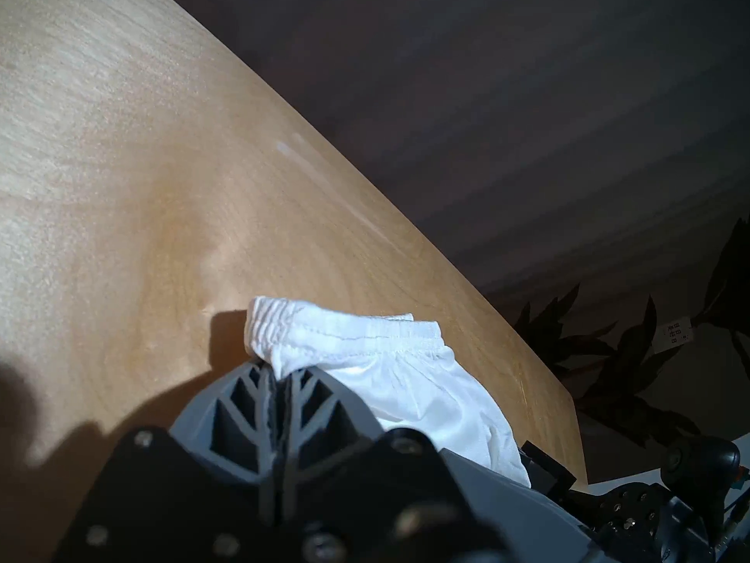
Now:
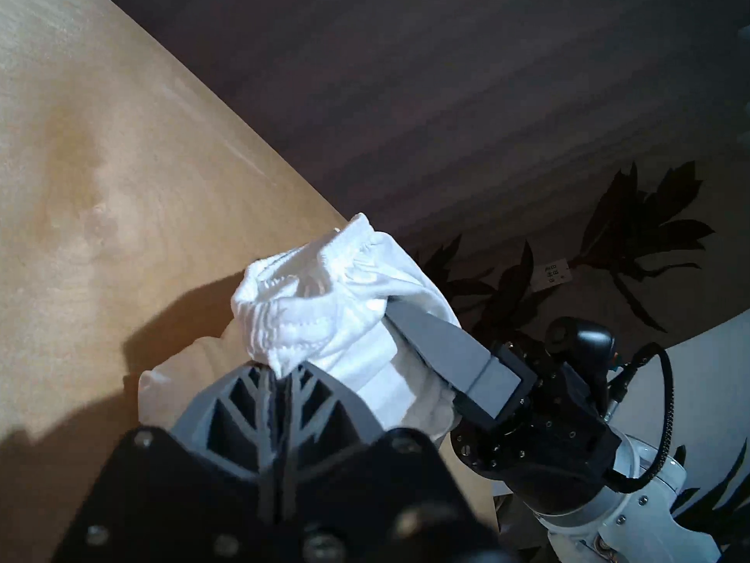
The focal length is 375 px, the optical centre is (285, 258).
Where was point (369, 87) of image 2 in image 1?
[480, 125]
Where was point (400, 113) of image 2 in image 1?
[513, 153]
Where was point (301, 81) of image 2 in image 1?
[405, 120]
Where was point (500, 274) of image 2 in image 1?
[621, 333]
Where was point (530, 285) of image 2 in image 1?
[651, 346]
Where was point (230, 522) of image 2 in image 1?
on the gripper
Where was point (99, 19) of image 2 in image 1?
[209, 65]
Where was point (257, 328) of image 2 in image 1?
moved
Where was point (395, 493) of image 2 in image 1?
on the gripper
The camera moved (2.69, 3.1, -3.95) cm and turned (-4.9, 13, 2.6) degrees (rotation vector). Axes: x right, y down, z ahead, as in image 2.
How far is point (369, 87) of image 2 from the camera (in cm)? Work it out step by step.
Same point in image 1: (480, 125)
Lens distortion: too large to triangulate
Depth by eye ≈ 87.8 cm
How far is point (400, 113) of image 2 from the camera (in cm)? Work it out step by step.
Same point in image 1: (513, 153)
Lens distortion: too large to triangulate
Depth by eye ≈ 93.7 cm
